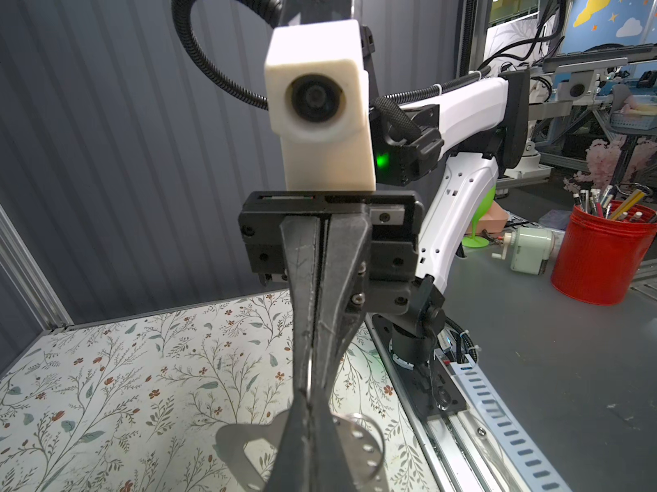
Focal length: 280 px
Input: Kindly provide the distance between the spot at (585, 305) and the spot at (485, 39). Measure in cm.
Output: 52.0 centimetres.
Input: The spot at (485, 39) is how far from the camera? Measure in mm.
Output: 585 millimetres.
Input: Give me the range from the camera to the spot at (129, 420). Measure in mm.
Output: 401 millimetres.
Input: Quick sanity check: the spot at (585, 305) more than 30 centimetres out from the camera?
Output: Yes.
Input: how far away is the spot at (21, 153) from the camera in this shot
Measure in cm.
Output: 49.5 centimetres.
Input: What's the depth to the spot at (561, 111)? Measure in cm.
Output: 65.2 centimetres.
